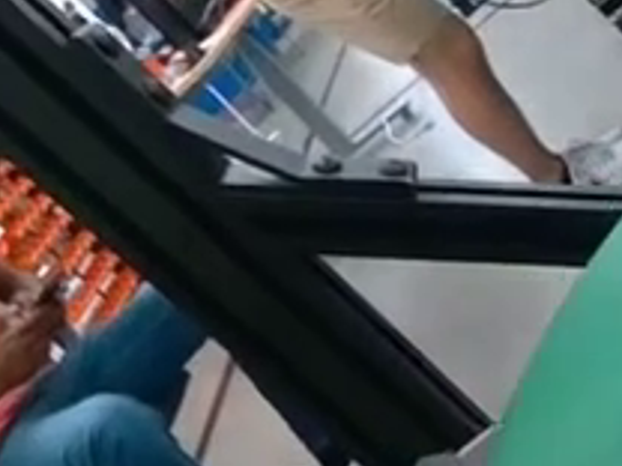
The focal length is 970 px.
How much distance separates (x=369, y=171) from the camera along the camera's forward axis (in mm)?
295

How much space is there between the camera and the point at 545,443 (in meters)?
0.080

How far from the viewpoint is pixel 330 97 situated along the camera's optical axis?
3.667m

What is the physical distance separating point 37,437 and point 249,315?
1.561 metres

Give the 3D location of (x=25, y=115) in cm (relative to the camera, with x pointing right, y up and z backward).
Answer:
(-7.9, 3.2, -28.6)

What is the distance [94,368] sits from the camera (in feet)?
6.293

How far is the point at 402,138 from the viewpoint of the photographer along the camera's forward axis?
3472mm

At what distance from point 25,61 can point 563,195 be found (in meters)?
0.160

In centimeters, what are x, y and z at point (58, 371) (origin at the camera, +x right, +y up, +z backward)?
(-49.5, -27.8, -195.2)

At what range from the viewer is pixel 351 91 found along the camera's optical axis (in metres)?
3.673

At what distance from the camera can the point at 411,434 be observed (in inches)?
12.28

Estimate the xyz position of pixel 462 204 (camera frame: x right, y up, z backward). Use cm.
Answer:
(4.6, 0.8, -29.2)

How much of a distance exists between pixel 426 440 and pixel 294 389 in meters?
0.047

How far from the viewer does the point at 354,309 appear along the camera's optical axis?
306mm

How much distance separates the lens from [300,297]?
11.83 inches
